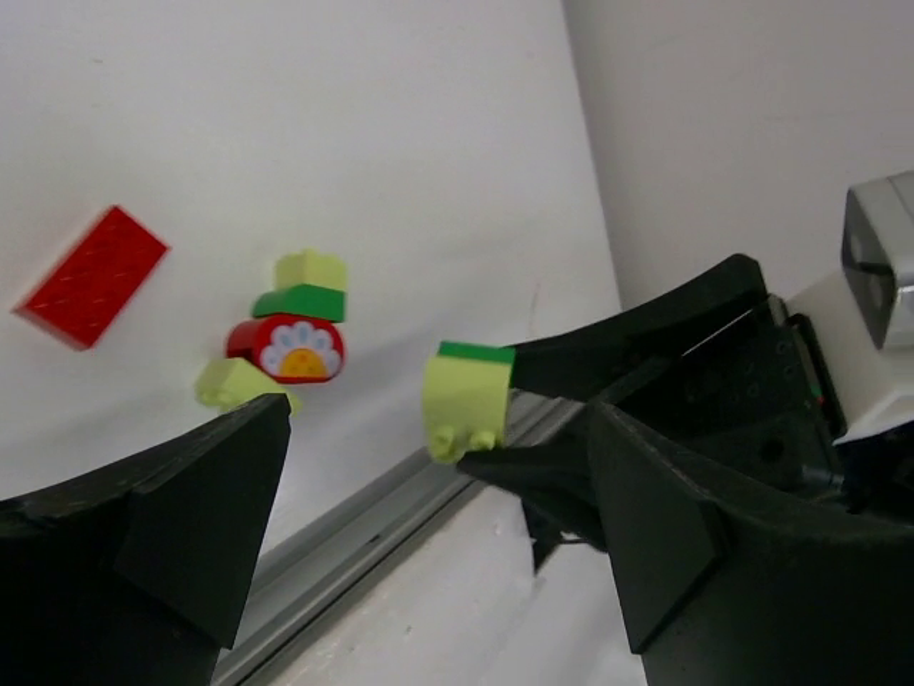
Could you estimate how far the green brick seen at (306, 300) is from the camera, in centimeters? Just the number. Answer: 32.8
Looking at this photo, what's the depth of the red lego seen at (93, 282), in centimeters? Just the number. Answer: 25.1
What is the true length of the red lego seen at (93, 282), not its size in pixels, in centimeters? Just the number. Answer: 6.3
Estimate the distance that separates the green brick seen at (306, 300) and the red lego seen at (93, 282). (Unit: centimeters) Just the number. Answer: 10.8
